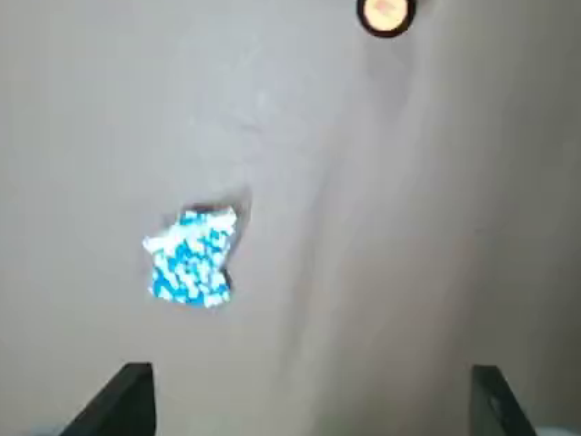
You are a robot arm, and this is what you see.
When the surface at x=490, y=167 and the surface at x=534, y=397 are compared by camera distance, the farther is the surface at x=534, y=397.
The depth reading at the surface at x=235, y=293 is 0.58 m.
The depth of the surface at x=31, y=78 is 0.53 m.
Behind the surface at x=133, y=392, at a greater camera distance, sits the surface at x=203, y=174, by 0.40 m.
